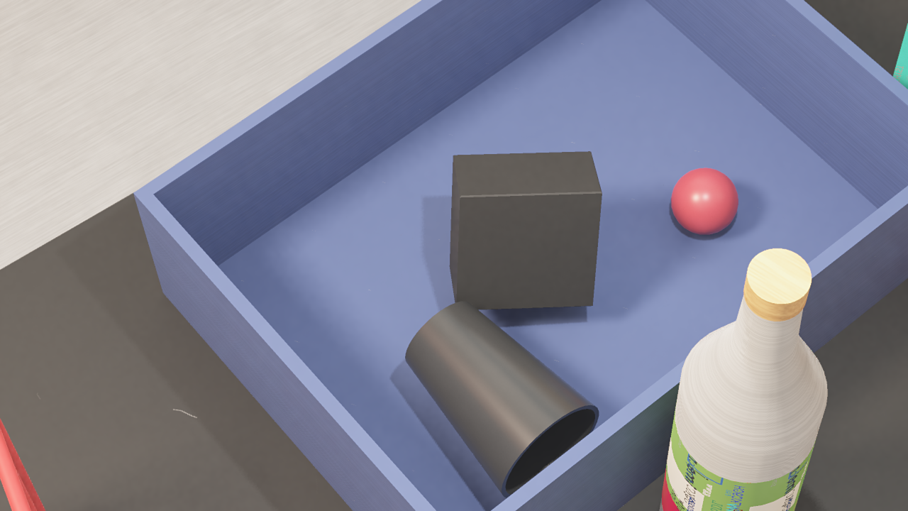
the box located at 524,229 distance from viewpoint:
4.0 ft
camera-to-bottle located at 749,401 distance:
3.3 ft
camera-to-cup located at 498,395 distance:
3.9 ft
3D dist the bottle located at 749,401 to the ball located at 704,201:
0.9 ft
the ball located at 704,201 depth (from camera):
4.2 ft
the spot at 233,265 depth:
4.3 ft
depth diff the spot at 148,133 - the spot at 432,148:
2.9 ft
